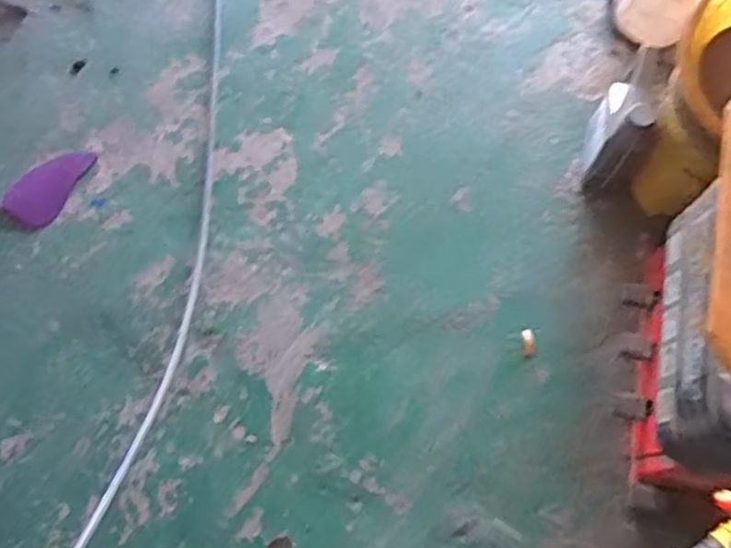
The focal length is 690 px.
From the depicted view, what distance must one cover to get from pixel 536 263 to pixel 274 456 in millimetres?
666

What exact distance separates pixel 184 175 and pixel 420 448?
794 millimetres

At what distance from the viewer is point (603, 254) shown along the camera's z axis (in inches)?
57.13

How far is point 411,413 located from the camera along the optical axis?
1.403m

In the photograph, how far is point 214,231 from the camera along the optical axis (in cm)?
152.8

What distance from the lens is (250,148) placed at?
160.9 cm

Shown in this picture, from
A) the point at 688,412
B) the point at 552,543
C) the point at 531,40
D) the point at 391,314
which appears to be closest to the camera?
the point at 688,412

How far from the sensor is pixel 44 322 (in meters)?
1.496

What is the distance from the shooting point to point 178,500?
4.517 feet

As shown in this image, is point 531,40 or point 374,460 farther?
point 531,40

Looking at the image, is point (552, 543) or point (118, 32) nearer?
point (552, 543)

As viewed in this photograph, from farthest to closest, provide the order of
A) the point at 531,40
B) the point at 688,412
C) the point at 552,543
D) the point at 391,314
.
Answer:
1. the point at 531,40
2. the point at 391,314
3. the point at 552,543
4. the point at 688,412

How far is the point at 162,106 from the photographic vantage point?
165.0 cm

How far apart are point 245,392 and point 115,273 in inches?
15.69

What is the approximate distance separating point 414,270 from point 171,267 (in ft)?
1.739

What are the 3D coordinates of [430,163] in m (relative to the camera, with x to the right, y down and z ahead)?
(0.149, -0.257, 1.572)

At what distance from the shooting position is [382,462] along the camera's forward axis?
138.5 cm

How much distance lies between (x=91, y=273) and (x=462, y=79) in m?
0.969

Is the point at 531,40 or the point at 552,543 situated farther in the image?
the point at 531,40

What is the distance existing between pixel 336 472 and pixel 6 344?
75.2 cm

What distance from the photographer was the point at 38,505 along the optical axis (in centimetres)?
139.5

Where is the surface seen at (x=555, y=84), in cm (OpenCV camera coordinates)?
(46.4, -46.2, 164.6)

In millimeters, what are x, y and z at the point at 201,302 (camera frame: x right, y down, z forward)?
(-350, 58, 1478)
